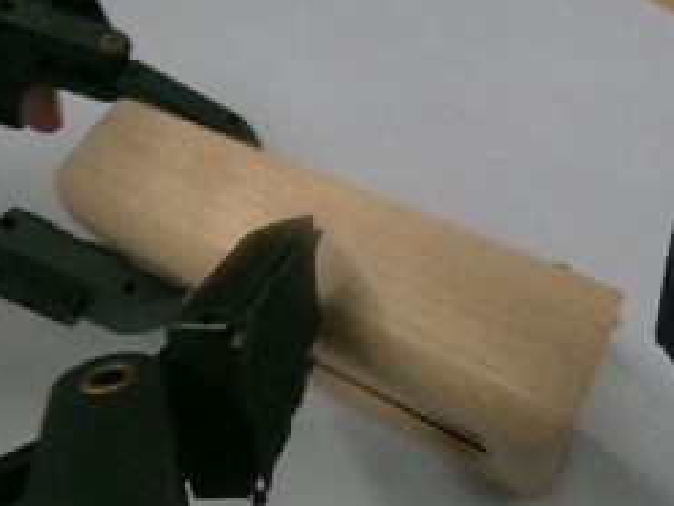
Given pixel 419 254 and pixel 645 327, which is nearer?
pixel 419 254

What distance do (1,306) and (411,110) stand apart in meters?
0.214

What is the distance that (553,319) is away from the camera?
86 millimetres

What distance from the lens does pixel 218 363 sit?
7.1 centimetres

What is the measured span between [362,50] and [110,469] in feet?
1.127

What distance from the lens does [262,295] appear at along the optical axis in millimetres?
76

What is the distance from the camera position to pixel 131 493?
0.179 feet

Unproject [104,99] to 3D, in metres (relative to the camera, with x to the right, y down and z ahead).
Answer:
(-0.063, -0.042, 0.172)

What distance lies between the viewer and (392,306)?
9.3cm

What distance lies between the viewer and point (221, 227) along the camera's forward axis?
129mm

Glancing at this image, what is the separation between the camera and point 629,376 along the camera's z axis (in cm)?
20.7

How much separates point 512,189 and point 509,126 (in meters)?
0.047

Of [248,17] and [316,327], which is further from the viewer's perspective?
[248,17]

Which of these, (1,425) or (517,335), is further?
(1,425)

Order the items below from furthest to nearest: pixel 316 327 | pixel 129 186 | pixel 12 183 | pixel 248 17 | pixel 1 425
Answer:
pixel 248 17, pixel 12 183, pixel 1 425, pixel 129 186, pixel 316 327

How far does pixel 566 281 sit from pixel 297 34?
33.9 cm

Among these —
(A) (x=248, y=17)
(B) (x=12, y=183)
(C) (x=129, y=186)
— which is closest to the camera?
(C) (x=129, y=186)

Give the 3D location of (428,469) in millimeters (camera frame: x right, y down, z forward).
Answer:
(31, 73, 200)

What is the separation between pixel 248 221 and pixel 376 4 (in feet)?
1.050

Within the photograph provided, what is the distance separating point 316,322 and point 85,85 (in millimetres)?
115

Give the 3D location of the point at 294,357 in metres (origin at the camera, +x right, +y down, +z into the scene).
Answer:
(-0.005, 0.015, 0.085)

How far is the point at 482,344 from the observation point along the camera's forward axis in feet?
0.284

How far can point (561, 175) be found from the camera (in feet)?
0.903
